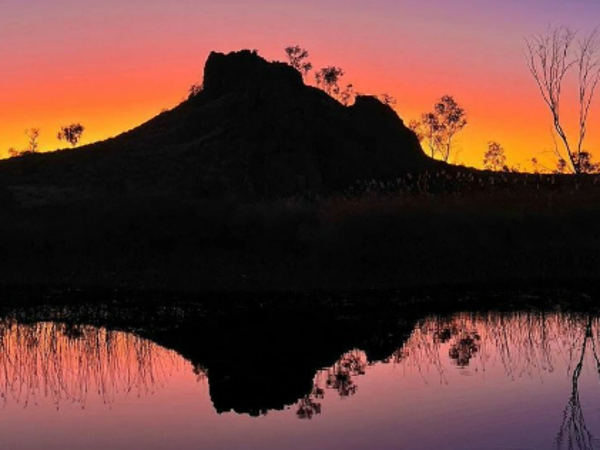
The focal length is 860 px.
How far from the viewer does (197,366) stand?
49.5 feet

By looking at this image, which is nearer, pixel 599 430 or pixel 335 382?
pixel 599 430

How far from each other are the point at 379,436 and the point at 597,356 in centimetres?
618

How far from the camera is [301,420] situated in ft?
38.6

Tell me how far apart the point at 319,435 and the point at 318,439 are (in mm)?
182

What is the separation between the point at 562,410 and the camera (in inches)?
471

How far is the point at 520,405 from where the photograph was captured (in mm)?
12314

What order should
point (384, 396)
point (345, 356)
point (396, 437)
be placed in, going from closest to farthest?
point (396, 437) < point (384, 396) < point (345, 356)

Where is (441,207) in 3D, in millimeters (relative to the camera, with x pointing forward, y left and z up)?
(28862, -4717, 596)

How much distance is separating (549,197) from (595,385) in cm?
1699

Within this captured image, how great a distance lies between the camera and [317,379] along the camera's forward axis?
1402 centimetres

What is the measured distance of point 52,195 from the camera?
225ft

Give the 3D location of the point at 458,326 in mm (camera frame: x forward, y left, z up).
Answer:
(18394, -3369, -2172)

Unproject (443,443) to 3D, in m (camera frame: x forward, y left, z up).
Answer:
(10.53, -1.76, -2.67)

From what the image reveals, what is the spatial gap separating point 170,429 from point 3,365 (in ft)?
17.7

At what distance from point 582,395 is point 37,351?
32.8 feet

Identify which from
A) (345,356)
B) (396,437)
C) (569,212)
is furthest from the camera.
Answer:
(569,212)

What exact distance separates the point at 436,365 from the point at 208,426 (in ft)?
16.3

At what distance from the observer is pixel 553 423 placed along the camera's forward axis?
1130 cm

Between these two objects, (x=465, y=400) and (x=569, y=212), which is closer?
(x=465, y=400)

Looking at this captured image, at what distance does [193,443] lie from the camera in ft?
35.4

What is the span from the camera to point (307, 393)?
13.2 metres

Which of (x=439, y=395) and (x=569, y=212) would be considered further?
(x=569, y=212)
